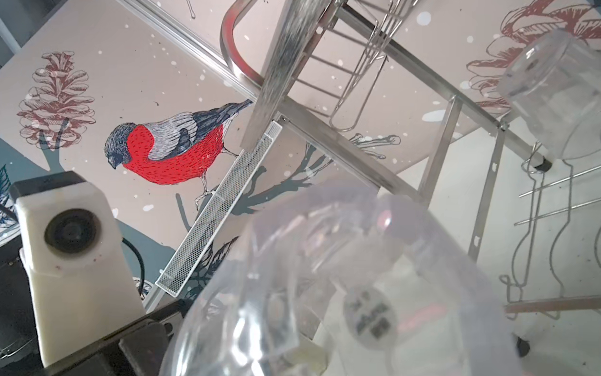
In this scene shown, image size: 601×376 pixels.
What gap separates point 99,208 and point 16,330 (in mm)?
112

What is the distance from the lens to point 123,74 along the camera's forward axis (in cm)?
81.8

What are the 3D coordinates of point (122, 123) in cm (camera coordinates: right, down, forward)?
(-44.7, -15.0, 78.7)

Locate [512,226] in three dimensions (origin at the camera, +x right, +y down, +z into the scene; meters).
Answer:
(0.266, 0.047, 0.428)

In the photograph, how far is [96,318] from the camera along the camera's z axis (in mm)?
149

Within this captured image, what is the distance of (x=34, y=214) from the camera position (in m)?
0.122

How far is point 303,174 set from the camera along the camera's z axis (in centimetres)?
91.5

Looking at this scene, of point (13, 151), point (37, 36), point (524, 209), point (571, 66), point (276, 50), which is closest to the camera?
point (276, 50)

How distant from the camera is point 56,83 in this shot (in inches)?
29.85

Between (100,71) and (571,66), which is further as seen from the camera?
(100,71)

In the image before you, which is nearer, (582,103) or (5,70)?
(582,103)

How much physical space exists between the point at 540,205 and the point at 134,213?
762 millimetres

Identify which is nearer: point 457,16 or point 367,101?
point 457,16

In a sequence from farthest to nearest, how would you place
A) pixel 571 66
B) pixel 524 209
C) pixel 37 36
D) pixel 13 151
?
pixel 37 36, pixel 13 151, pixel 524 209, pixel 571 66

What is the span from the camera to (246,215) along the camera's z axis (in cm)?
83.1

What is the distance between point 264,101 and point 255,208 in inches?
25.23

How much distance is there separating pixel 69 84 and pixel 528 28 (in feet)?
3.074

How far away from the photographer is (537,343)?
31.2 cm

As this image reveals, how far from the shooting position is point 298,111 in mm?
321

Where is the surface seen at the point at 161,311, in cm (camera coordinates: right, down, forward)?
(-8.4, 6.9, 18.1)

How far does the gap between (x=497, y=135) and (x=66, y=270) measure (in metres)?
0.453

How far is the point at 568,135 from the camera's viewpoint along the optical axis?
32.9cm

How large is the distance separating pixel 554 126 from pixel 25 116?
96.8 centimetres
